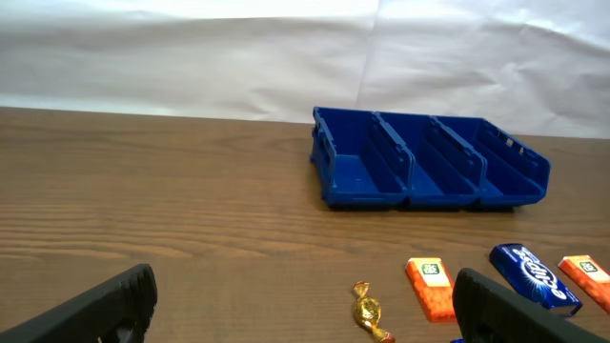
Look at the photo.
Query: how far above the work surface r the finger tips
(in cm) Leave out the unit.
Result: 16.8
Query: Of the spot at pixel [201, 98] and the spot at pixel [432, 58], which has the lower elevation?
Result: spot at pixel [201, 98]
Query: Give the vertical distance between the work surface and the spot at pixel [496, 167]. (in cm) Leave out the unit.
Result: 3.7
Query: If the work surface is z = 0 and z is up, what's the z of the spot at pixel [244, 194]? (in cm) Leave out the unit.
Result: 0.0
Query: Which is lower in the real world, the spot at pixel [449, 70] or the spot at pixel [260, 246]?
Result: spot at pixel [260, 246]
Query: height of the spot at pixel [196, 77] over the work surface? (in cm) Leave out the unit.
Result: 8.0
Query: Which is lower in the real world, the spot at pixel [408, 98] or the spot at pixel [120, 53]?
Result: spot at pixel [408, 98]
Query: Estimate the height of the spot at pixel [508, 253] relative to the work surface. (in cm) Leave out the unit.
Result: 2.7
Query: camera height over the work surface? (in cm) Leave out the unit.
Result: 24.9
